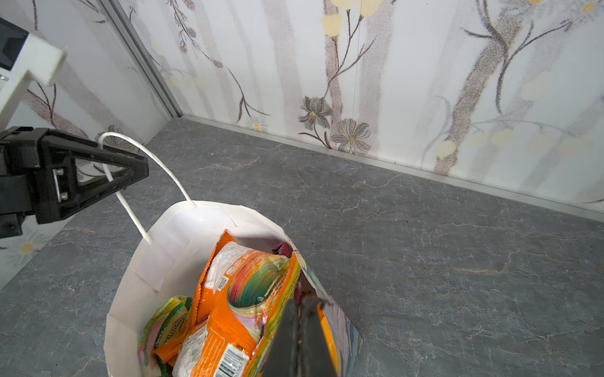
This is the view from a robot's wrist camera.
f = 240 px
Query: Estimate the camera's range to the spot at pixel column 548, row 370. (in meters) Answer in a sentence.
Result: Relative to the camera, the spot at pixel column 548, row 370 sits at a depth of 0.355 m.
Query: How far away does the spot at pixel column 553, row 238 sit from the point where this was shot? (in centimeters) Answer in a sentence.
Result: From the viewpoint of this photo, the spot at pixel column 553, row 238 is 44.5 cm away.
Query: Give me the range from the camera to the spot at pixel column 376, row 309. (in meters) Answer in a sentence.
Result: The distance from the camera to the spot at pixel column 376, row 309 is 0.416 m.
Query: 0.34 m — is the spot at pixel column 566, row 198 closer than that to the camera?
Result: no
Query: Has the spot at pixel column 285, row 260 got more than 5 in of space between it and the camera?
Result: yes
